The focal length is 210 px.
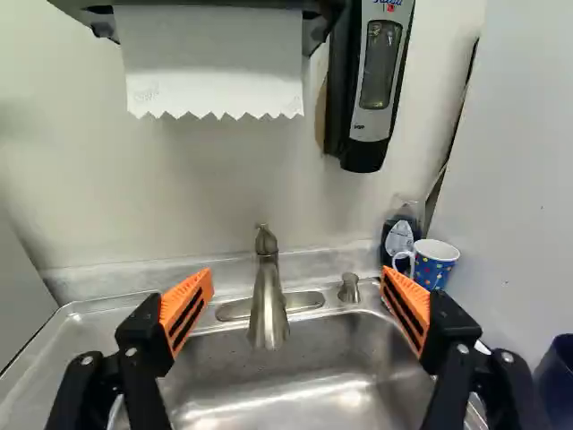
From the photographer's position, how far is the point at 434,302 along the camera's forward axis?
124 mm

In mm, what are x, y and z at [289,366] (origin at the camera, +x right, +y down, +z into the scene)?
(-12, 350, 519)

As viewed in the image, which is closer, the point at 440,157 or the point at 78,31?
the point at 78,31

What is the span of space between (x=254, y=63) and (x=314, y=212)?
0.362 m

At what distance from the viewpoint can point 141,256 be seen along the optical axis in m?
0.524

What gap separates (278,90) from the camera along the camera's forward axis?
0.261 metres

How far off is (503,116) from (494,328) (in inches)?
15.36

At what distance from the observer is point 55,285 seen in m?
0.473

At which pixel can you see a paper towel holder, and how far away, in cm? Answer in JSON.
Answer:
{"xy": [324, 12], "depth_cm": 23.9}

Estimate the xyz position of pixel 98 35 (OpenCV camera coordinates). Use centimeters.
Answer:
(-24.9, -23.8, 25.8)

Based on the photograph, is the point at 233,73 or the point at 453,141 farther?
the point at 453,141

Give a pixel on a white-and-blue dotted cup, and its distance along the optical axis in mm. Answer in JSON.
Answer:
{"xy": [433, 262], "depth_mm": 452}

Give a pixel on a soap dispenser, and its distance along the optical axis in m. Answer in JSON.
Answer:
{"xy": [369, 85], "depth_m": 0.361}

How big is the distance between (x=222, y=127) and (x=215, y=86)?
20.0 centimetres

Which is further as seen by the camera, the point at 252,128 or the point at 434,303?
the point at 252,128

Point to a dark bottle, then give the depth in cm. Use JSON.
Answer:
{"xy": [400, 235], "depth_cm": 52.9}

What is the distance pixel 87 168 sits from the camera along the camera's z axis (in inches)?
16.60

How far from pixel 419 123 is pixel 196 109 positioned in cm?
48.6

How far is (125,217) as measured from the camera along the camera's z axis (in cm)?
47.6

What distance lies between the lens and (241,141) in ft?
1.478

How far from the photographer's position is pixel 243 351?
1.593ft

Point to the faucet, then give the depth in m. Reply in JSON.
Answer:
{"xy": [269, 299], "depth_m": 0.275}
